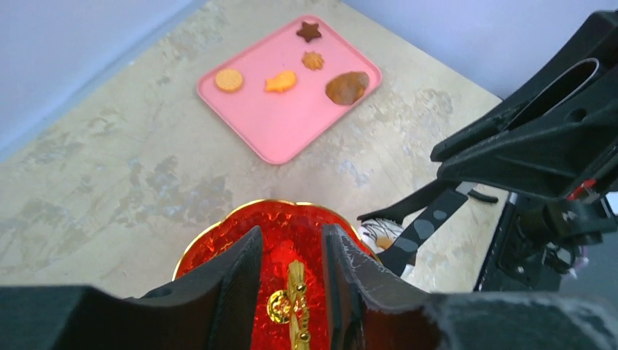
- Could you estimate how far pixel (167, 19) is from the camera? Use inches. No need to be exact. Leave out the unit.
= 24
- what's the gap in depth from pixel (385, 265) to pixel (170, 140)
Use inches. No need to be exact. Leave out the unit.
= 9
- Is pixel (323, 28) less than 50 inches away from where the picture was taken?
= Yes
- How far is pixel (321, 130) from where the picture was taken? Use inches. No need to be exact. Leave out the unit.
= 22
